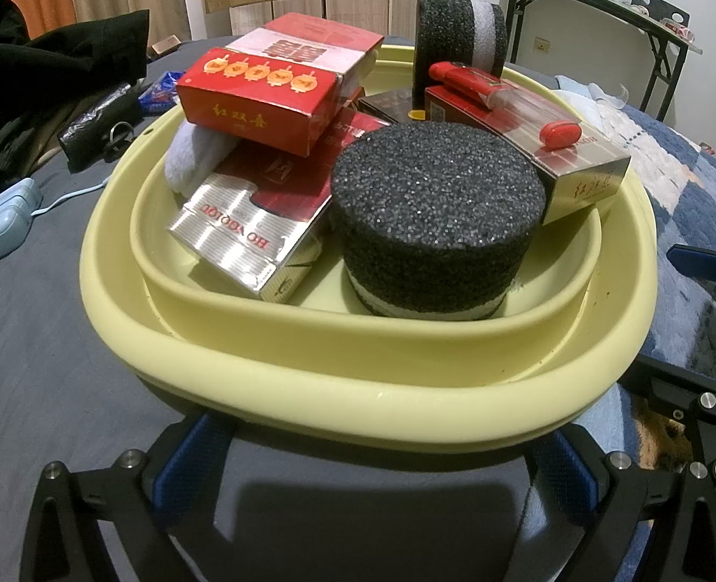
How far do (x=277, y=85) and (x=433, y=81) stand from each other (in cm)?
9.1

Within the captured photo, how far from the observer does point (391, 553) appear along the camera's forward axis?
0.257ft

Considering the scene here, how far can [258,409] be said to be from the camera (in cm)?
7.2

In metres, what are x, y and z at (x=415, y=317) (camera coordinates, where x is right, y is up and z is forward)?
(0.017, -0.008, 0.099)

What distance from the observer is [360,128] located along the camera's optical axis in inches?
5.09

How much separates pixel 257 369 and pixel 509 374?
0.074m

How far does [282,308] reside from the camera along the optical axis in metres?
0.092

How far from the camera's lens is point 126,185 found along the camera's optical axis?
133mm

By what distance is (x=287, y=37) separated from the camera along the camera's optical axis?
0.371 ft

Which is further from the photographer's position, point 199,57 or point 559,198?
point 199,57

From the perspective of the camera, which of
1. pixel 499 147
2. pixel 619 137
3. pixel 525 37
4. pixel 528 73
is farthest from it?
pixel 525 37

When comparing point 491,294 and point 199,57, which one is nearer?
point 491,294

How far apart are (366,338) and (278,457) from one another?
0.176 feet

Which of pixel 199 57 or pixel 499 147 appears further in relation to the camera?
pixel 199 57

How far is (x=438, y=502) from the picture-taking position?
0.286 feet

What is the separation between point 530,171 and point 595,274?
59 millimetres

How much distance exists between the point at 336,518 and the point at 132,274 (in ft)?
0.412

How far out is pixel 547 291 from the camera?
0.372 ft

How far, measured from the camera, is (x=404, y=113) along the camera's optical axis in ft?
0.527

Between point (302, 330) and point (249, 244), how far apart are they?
0.132ft

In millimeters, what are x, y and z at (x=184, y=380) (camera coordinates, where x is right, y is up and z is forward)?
(-46, -23, 75)

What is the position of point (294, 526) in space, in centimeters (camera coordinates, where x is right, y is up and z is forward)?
(-2.2, -7.6, 8.5)

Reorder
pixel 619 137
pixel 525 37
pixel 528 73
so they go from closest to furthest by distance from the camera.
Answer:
pixel 619 137, pixel 528 73, pixel 525 37
